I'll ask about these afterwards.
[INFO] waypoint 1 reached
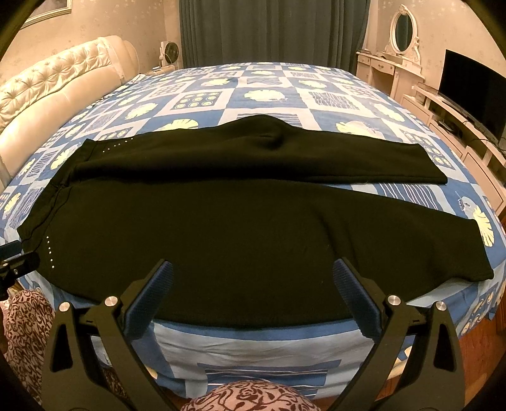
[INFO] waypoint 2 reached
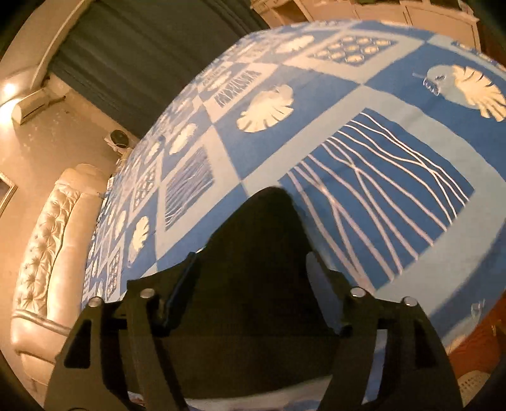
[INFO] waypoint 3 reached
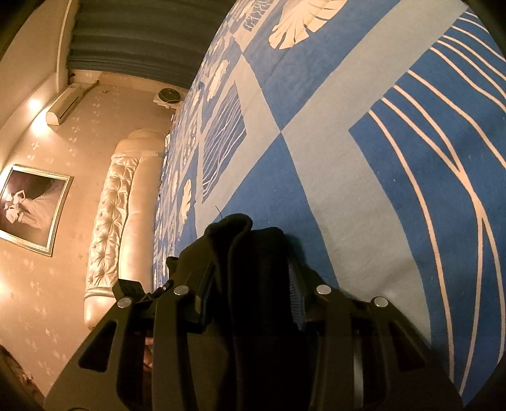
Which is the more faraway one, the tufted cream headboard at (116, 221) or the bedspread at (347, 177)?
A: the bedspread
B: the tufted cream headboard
B
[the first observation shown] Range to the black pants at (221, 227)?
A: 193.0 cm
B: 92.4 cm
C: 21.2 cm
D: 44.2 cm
C
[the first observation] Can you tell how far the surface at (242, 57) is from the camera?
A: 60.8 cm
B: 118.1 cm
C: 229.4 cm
C
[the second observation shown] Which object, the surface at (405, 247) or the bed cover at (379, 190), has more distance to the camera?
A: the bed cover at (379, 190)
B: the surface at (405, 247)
A
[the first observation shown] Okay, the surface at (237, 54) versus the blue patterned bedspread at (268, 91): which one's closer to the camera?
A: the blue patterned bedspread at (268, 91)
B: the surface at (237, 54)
A
